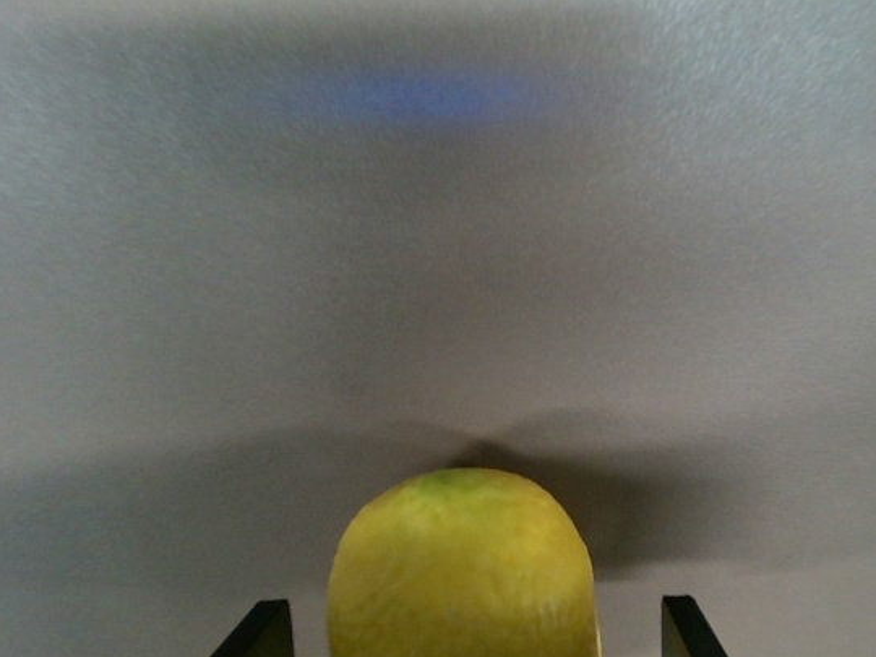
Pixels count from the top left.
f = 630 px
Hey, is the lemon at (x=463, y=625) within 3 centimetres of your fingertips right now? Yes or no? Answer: No
